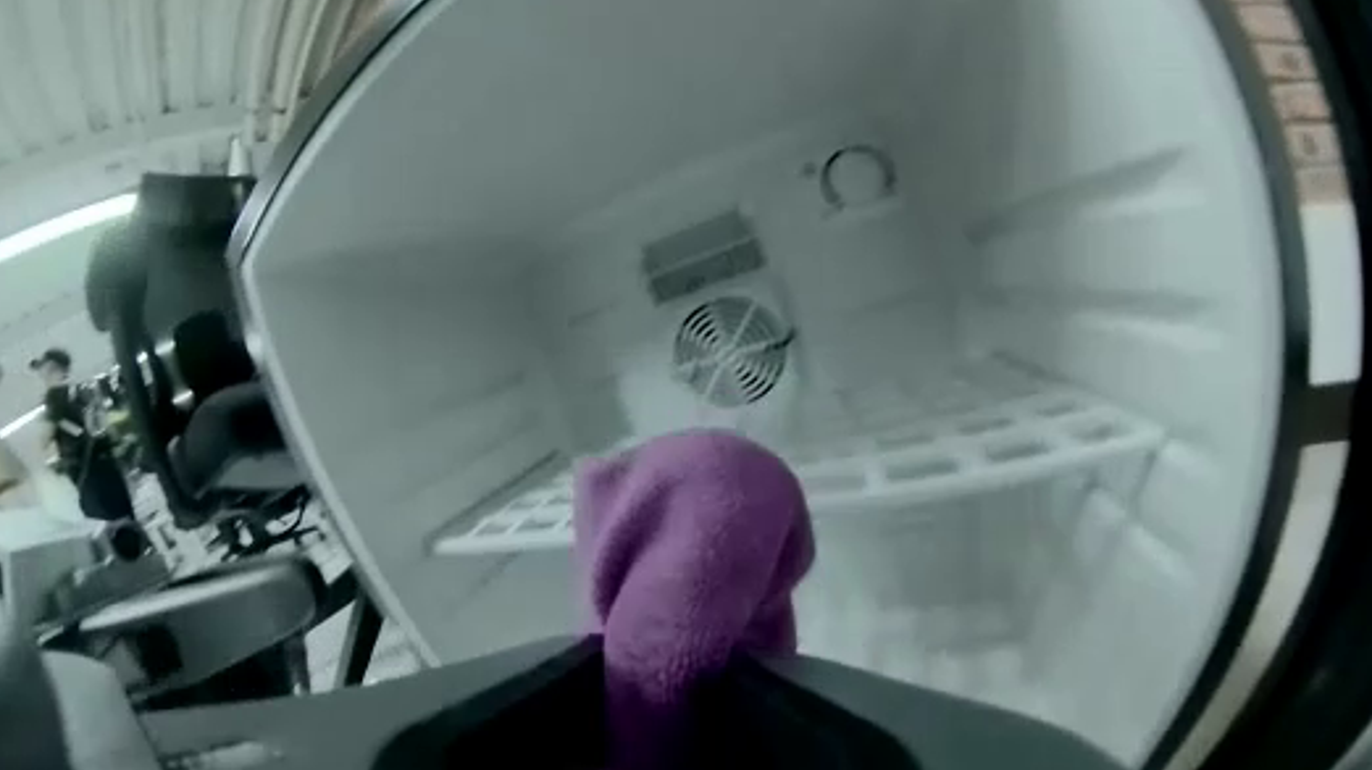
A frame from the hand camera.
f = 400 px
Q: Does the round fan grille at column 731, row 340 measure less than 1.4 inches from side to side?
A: No.
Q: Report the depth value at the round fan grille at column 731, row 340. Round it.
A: Around 11 inches.
